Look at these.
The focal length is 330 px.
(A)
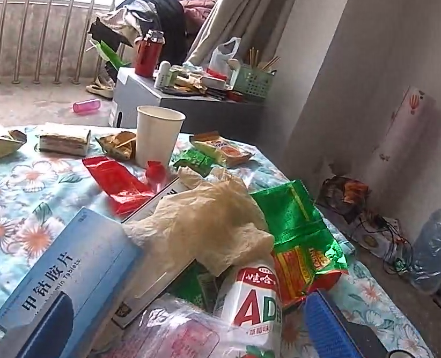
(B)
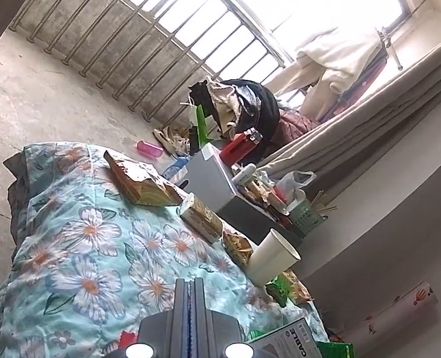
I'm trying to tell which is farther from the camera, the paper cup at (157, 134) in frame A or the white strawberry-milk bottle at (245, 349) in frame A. The paper cup.
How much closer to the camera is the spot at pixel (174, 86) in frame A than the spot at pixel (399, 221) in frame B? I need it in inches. 11.4 inches.
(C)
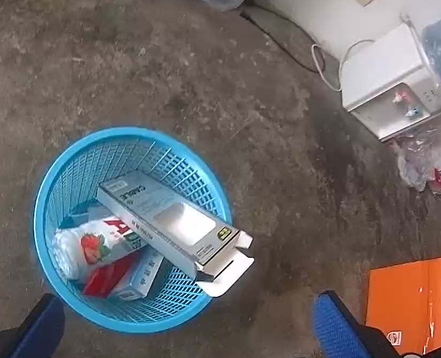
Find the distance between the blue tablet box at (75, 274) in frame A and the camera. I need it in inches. 9.0 inches.
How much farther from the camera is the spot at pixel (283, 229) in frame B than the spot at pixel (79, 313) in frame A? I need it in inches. 48.1 inches.
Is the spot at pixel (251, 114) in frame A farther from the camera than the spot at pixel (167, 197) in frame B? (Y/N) Y.
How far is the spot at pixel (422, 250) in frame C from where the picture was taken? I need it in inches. 47.6 inches.
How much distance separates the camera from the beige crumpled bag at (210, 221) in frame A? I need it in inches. 12.2 inches.
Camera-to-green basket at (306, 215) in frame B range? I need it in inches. 60.3 inches.
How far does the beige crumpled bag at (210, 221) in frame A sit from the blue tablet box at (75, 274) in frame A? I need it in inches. 5.3 inches.
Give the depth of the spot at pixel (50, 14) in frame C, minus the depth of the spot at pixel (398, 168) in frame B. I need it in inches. -35.1 inches.
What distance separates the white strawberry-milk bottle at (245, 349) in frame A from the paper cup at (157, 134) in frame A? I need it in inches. 12.7 inches.
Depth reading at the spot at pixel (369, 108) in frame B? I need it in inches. 59.2 inches.
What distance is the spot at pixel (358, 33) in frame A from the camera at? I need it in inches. 54.2 inches.
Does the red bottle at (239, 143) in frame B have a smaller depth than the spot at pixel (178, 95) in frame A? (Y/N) N.
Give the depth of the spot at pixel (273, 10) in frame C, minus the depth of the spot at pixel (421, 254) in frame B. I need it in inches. -25.1 inches.
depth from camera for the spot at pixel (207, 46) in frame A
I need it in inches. 56.9 inches.
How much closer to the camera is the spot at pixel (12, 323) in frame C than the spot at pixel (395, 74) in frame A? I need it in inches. 48.1 inches.
